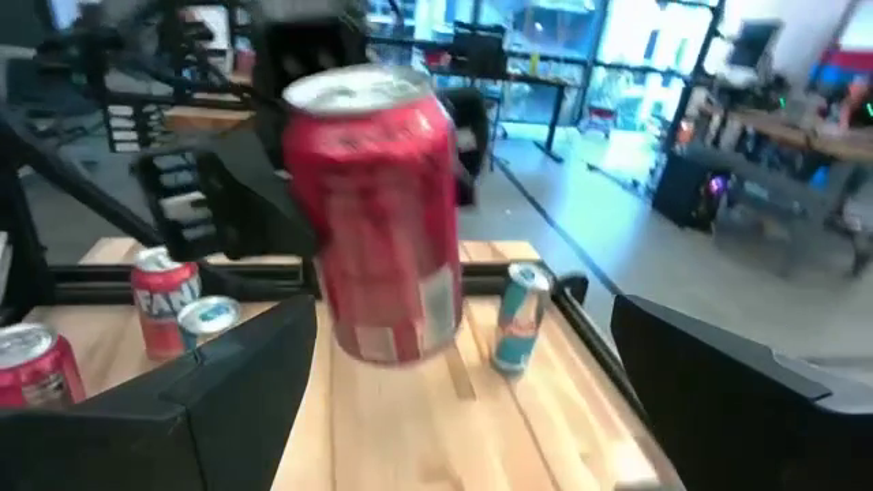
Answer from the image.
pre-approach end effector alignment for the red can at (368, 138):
Left: 3.2 cm, up: 3.7 cm.
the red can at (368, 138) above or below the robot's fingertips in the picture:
Above.
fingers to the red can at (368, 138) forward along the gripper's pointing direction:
5.2 cm.
